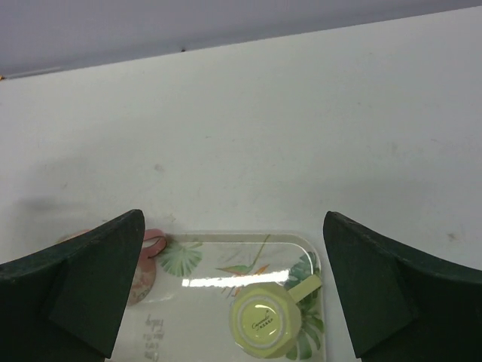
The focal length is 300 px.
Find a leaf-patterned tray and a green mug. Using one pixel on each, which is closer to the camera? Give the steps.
Leaf-patterned tray: at (178, 324), depth ≈ 41.2 cm
Green mug: at (265, 314), depth ≈ 29.0 cm
Comparison: 29.0 < 41.2
Answer: green mug
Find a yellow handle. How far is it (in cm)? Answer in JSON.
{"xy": [312, 283], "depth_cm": 34.4}
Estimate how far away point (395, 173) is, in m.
0.42
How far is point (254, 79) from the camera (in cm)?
54.3
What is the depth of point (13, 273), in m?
0.07
